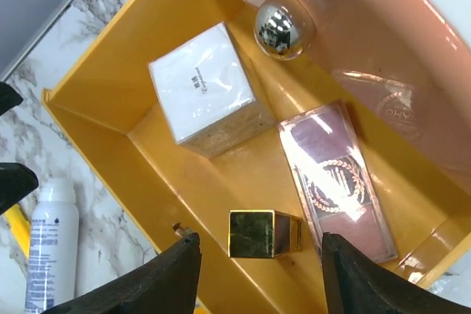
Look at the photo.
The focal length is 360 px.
The camera is separated from the small white cube-shaped box by 0.207m.
The small white cube-shaped box has a width of 0.055m.
